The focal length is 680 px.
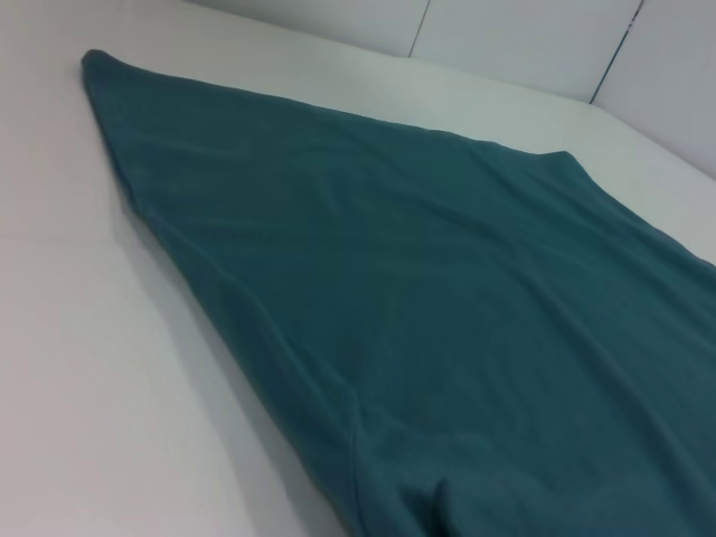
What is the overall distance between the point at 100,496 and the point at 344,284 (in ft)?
0.638

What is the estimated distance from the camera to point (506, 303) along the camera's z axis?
1.447ft

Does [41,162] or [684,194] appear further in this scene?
[684,194]

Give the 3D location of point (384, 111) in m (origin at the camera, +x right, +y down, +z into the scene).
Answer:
(0.036, -0.173, 0.729)

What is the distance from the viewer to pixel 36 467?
22.8cm

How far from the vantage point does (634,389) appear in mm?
394

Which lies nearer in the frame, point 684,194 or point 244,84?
point 244,84

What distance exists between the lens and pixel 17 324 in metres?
0.281

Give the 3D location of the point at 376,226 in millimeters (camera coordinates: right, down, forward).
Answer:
(18, -33, 476)

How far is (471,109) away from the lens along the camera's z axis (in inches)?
34.05

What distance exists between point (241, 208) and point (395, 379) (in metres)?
0.163

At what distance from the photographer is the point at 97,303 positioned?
0.309 m

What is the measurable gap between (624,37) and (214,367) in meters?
1.086

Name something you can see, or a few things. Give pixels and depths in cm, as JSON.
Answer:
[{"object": "shirt", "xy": [448, 290], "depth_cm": 43.0}]

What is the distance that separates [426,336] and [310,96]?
38.3cm

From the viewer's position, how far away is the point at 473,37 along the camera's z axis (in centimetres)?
103.2

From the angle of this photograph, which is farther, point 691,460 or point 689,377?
point 689,377

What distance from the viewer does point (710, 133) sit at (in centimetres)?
101.3
